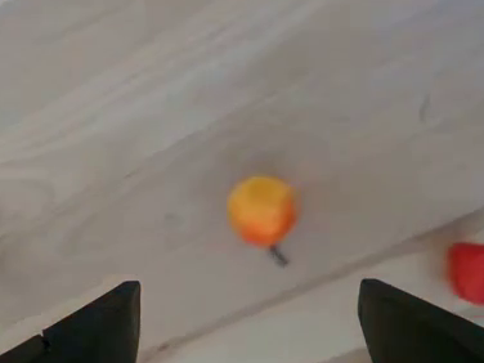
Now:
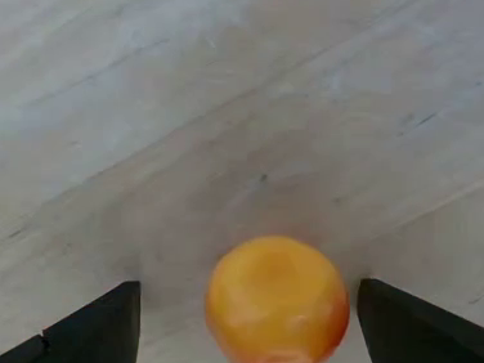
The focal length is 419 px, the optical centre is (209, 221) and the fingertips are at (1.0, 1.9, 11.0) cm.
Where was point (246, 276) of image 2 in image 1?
[246, 196]
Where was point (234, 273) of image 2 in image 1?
[240, 195]
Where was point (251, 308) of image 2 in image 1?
[248, 210]
